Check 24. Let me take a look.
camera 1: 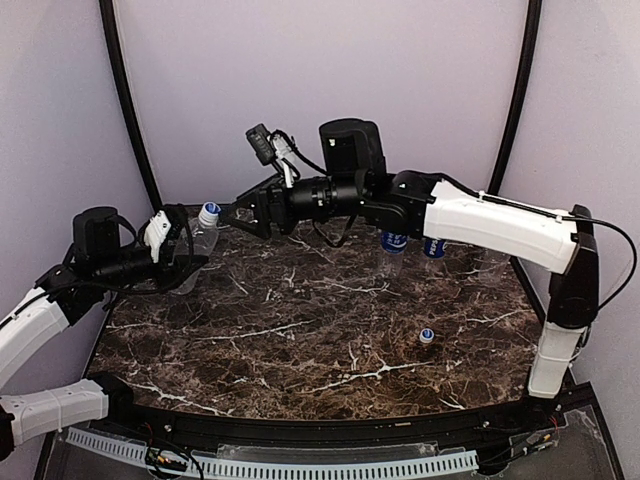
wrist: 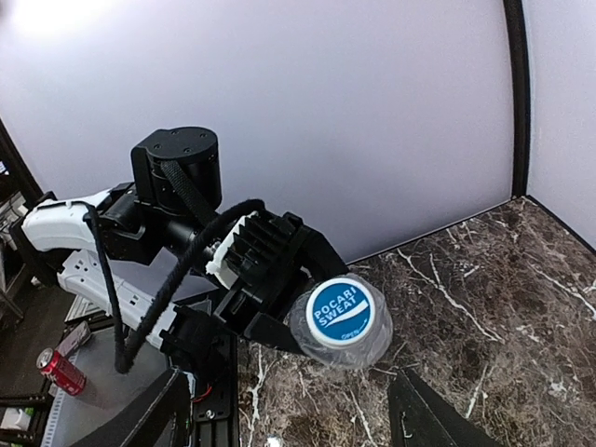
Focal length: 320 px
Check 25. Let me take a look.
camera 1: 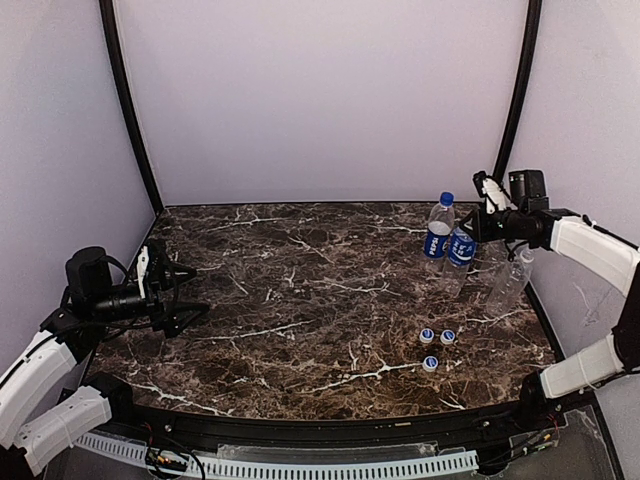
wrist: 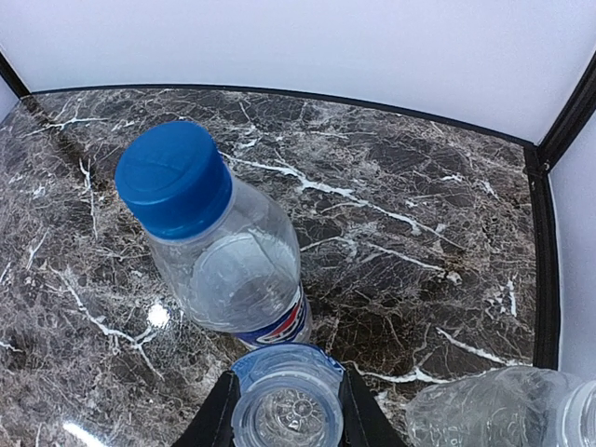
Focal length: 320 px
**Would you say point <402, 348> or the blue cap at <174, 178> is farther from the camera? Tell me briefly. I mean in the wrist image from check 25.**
Farther: point <402, 348>

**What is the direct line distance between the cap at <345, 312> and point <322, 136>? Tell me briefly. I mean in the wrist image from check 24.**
Just about 44.8 centimeters.

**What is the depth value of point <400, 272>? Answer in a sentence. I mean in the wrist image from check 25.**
Its depth is about 29.7 centimeters.

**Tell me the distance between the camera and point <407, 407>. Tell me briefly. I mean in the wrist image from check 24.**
7.9 centimeters.

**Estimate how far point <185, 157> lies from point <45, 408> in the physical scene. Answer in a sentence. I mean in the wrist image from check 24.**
They're about 76.6 centimeters apart.

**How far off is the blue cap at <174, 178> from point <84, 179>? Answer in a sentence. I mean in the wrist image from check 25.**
I'd say 43.5 centimeters.

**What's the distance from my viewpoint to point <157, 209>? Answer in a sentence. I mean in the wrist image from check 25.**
It's about 7.4 centimeters away.

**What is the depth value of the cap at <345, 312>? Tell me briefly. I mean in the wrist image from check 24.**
13.1 centimeters.

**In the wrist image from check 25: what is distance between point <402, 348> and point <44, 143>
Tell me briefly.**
Best guess: 65.9 centimeters.

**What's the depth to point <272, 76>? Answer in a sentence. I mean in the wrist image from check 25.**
Its depth is about 44.6 centimeters.

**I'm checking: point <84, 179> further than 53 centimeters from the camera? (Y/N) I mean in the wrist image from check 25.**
N

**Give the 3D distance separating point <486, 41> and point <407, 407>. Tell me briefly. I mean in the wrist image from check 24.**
Around 66.2 centimeters, point to point.

